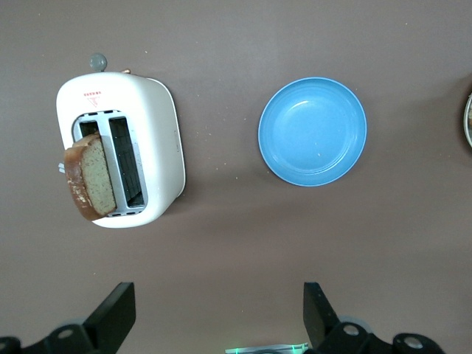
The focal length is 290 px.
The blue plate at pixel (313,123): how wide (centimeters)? Approximately 19.7 cm.
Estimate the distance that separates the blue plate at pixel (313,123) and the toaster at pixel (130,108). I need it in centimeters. Approximately 32.5 cm.
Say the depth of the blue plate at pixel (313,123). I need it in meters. Approximately 0.535 m.
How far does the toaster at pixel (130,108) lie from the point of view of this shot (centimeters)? Approximately 38.3 cm.
